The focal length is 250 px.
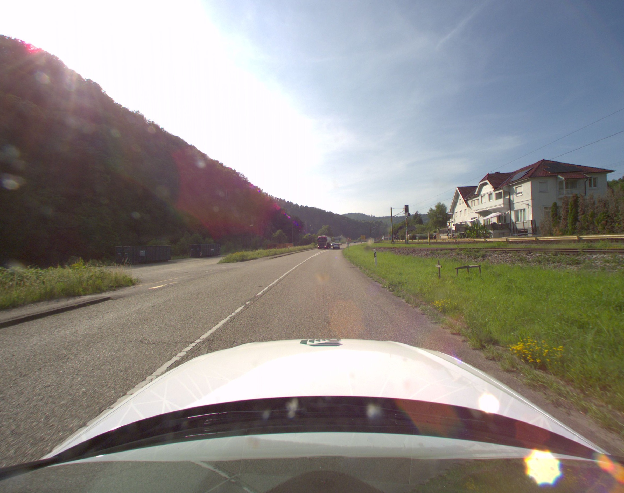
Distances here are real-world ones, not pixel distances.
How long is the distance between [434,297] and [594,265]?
209 inches

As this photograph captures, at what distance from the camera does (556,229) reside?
25.2 meters

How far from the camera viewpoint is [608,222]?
20542 mm

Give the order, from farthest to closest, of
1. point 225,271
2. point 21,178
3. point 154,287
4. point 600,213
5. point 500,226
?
point 21,178 > point 500,226 > point 600,213 > point 225,271 > point 154,287

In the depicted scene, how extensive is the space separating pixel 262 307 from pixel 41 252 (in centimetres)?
8632

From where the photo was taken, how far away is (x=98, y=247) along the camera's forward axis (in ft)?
261

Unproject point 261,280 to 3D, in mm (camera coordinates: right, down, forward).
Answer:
(-2197, 1476, 11079)

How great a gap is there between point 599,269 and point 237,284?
1122 cm

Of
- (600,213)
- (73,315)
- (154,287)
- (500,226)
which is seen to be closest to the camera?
(73,315)

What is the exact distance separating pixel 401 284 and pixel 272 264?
13287mm

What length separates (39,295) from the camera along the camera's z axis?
7.14m

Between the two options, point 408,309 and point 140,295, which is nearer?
point 408,309

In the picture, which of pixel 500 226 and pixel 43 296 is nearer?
pixel 43 296

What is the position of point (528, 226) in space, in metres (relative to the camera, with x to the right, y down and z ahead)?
(32.18, -2.98, 36.45)

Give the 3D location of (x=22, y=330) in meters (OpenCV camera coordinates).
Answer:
(-5.45, 1.55, 4.88)

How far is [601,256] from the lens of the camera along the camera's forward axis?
287 inches

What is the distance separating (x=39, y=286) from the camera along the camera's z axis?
24.3 feet

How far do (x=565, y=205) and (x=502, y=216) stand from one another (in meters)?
19.5

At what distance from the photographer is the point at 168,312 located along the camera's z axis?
19.5 feet

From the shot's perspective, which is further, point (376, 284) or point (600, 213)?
point (600, 213)

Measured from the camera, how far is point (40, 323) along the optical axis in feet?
17.3

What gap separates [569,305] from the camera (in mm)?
3656

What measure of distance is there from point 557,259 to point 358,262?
35.5 ft
